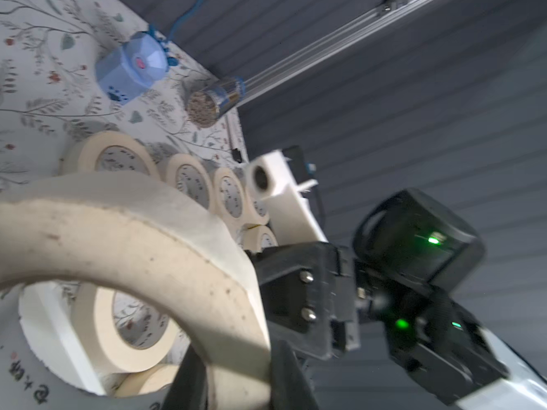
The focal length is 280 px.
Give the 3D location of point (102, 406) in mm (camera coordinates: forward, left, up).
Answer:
(109, 71, -79)

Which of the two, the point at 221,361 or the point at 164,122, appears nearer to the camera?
the point at 221,361

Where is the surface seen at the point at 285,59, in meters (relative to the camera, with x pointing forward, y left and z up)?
(0.803, -0.029, 0.394)

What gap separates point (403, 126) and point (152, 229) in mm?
766

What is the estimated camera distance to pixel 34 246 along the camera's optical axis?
0.178ft

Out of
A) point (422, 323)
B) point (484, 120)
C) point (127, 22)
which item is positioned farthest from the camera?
point (484, 120)

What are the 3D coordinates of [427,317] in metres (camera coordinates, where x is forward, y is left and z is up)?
(0.256, -0.126, -0.088)

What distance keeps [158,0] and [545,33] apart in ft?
2.531

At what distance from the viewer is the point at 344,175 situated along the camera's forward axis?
76.8cm

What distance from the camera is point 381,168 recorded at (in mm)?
736

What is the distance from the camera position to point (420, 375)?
0.251 meters

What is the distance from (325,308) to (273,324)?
0.034m

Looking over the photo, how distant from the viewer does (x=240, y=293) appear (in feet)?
0.219

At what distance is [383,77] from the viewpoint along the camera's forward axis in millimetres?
743

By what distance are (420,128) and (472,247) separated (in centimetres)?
54.7

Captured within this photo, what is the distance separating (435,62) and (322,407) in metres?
0.847

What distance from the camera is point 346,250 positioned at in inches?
8.23

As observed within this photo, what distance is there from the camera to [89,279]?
0.196 ft

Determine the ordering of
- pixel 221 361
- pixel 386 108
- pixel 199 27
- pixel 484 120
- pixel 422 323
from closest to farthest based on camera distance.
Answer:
pixel 221 361 < pixel 422 323 < pixel 199 27 < pixel 484 120 < pixel 386 108

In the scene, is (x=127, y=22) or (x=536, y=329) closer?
(x=127, y=22)

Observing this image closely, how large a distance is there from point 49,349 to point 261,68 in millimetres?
797

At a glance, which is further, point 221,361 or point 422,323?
point 422,323

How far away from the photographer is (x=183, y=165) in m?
0.424
